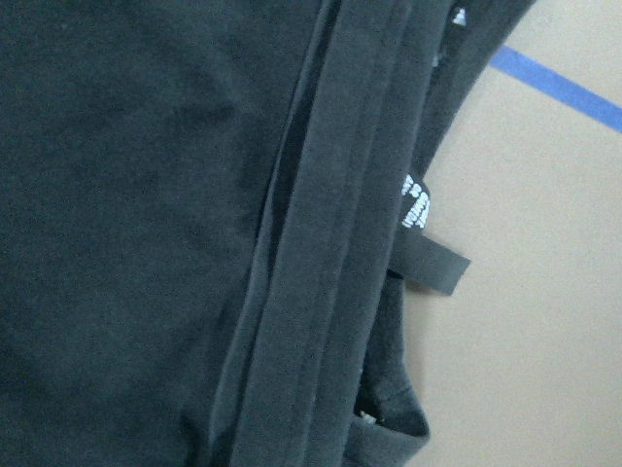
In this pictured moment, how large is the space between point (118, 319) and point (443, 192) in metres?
0.12

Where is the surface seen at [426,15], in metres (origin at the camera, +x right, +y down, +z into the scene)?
(0.039, -0.073, 0.152)

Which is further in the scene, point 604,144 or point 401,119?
point 604,144

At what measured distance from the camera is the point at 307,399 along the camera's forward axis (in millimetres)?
144

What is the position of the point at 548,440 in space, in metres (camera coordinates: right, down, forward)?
(0.101, 0.089, 0.192)

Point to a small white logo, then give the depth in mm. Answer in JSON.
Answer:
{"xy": [417, 202], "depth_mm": 157}

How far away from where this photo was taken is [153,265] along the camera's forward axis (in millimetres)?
138

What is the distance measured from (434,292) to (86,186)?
0.416ft

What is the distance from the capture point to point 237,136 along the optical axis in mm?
141

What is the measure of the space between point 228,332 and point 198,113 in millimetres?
69

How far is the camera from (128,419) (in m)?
0.14

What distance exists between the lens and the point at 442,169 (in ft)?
0.56

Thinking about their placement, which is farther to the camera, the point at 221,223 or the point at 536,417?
the point at 536,417

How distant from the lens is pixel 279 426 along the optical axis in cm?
14.3

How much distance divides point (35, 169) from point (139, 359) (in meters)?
0.06

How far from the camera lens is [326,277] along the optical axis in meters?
0.14

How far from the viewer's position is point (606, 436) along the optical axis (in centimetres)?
20.0
